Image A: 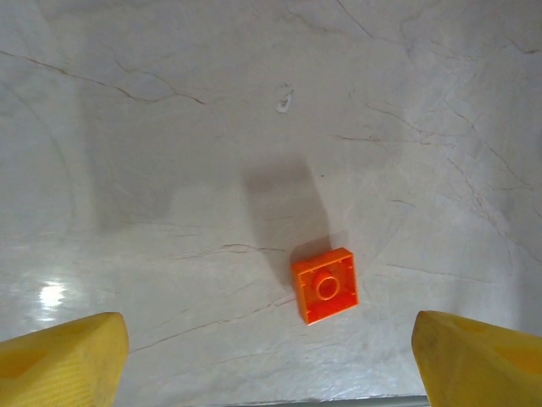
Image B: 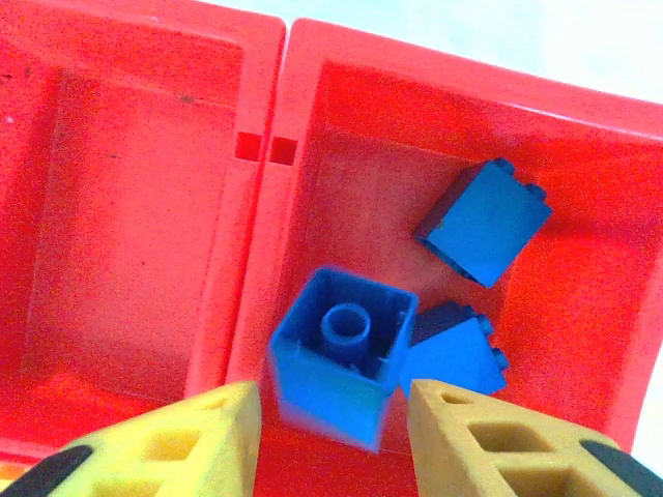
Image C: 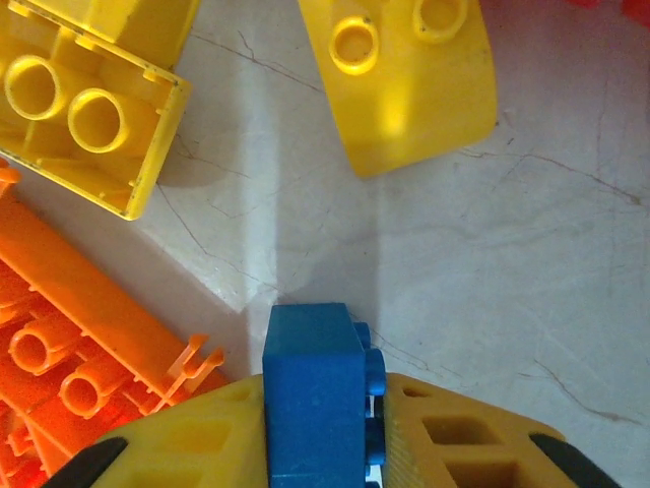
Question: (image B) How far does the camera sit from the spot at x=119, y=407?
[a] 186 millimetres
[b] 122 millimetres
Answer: [a] 186 millimetres

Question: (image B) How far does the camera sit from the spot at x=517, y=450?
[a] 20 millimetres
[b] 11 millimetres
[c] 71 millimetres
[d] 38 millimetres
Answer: [c] 71 millimetres

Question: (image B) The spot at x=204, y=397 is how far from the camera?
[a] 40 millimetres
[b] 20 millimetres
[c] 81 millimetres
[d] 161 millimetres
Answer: [c] 81 millimetres

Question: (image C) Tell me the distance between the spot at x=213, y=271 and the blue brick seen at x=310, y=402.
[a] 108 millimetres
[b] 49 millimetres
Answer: [b] 49 millimetres

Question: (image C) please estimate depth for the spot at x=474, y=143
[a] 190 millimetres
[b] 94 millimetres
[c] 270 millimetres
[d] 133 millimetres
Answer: [b] 94 millimetres

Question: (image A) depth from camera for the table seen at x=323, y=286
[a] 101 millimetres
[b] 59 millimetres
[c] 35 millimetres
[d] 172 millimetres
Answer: [d] 172 millimetres

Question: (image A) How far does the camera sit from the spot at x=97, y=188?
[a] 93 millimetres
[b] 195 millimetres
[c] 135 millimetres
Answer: [c] 135 millimetres

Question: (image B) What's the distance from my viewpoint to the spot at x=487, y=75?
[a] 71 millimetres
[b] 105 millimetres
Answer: [b] 105 millimetres

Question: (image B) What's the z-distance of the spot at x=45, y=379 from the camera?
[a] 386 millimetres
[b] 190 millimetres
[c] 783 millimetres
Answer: [b] 190 millimetres

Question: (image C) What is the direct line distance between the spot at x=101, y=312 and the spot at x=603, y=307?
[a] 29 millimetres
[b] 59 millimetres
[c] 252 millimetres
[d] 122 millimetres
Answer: [d] 122 millimetres

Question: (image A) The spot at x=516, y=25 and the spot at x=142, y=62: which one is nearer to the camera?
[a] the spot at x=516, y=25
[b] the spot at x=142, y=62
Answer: [b] the spot at x=142, y=62

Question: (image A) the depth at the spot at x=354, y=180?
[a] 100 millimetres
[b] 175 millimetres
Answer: [b] 175 millimetres

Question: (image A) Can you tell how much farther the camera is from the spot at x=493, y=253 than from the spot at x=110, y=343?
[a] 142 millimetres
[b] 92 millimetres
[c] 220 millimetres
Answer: [a] 142 millimetres

